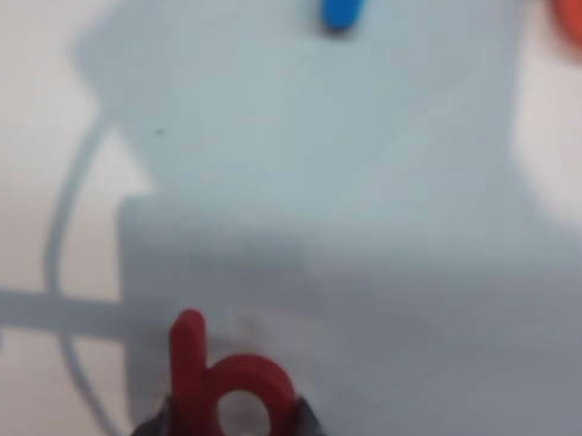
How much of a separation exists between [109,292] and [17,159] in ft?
0.118

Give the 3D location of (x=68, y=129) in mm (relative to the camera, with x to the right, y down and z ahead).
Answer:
(-47, -19, 115)

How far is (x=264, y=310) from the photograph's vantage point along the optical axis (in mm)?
120

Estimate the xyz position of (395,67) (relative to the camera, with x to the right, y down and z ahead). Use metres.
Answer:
(0.019, -0.028, 0.099)

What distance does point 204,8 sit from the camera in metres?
0.102

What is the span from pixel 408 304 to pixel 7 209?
0.301 ft

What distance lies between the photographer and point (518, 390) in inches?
4.54

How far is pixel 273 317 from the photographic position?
0.120 meters

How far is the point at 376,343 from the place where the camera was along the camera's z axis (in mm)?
118

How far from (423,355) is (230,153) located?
0.193 feet

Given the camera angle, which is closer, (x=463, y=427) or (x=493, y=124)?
(x=493, y=124)

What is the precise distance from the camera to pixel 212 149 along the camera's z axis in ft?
0.362

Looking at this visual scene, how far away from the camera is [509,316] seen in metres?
0.111

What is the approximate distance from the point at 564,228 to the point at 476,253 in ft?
0.054

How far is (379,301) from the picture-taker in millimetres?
115

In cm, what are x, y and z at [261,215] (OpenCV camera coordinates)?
(-0.6, -0.1, 11.3)

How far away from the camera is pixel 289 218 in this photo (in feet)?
0.368

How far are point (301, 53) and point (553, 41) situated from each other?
44 mm

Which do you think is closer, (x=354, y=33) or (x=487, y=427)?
(x=354, y=33)

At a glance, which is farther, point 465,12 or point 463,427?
point 463,427

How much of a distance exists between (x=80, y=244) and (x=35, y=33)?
0.151ft
